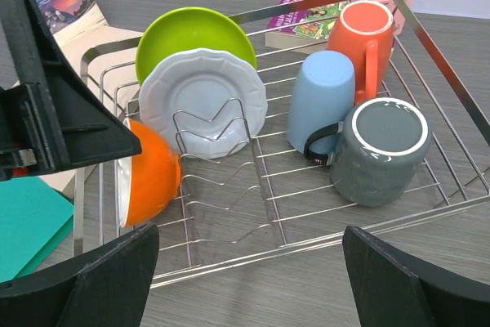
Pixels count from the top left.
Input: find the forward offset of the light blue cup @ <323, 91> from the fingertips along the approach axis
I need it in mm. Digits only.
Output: 194
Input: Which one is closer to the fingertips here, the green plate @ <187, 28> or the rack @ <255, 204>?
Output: rack
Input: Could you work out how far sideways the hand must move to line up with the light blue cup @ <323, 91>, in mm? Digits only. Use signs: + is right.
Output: 68
